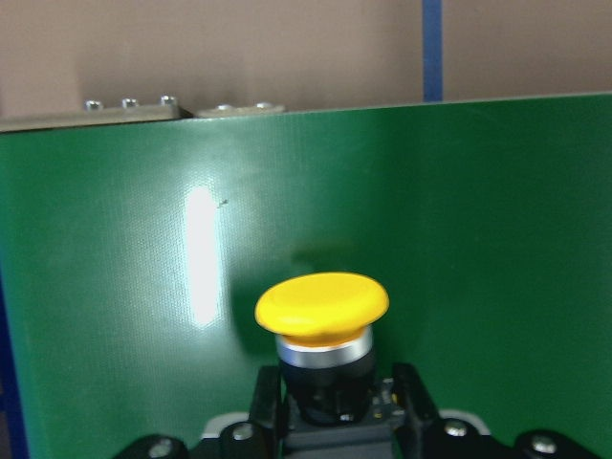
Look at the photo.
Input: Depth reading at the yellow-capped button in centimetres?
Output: ~13.2 centimetres.
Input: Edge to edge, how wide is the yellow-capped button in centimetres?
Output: ~4.1 centimetres.
